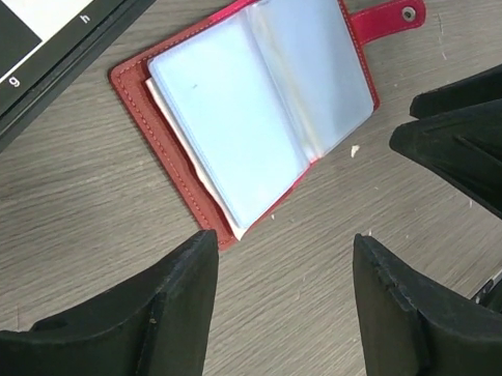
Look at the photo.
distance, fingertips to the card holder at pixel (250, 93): 10.8 cm
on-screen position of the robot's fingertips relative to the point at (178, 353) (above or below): above
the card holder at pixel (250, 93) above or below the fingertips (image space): above
